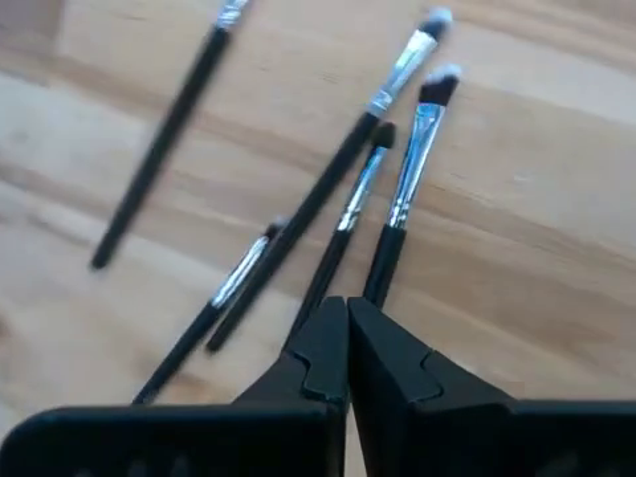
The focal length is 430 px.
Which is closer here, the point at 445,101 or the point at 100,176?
the point at 445,101

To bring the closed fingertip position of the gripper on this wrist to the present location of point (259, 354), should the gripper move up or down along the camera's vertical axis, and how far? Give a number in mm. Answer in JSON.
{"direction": "down", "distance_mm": 25}

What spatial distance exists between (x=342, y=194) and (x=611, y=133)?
0.273 ft

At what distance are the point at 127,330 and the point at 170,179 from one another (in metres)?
0.064

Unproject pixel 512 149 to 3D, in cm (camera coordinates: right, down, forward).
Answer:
(6.1, -2.8, 13.6)

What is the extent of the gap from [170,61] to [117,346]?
116mm

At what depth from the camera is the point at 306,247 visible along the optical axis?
0.504 ft

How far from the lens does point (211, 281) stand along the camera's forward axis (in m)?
0.163

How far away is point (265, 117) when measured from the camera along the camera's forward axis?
0.155m

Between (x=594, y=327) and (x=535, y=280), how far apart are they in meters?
0.022

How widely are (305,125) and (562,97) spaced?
0.081 m

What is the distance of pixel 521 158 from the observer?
13.5cm

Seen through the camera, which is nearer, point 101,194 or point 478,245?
point 478,245

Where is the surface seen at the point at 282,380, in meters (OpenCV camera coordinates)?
(-0.005, 0.021, 0.064)

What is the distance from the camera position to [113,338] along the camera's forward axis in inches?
6.90

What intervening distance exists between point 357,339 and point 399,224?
0.067m

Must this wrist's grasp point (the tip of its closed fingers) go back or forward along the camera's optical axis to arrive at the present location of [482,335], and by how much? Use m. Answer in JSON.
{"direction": "forward", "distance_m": 0.031}

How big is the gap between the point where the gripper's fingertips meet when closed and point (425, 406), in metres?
0.052

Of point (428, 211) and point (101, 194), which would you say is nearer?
point (428, 211)

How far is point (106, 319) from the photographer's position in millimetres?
176

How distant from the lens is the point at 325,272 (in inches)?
5.98

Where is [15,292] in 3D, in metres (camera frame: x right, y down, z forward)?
(-0.134, 0.024, 0.186)

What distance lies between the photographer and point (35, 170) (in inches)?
7.10

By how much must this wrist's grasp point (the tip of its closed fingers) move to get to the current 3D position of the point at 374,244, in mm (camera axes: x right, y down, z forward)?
(11, -16, 38)

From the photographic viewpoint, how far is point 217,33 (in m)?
0.157
